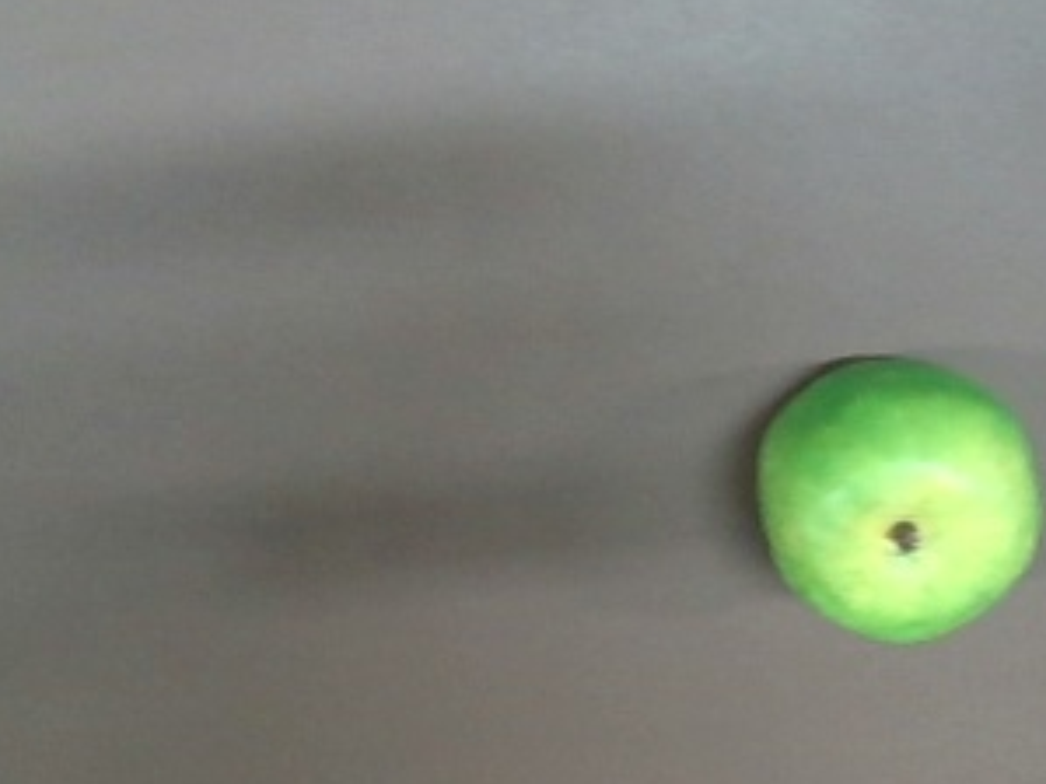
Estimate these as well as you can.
gripper aperture needed for the round green apple? Answer: 7.6 centimeters
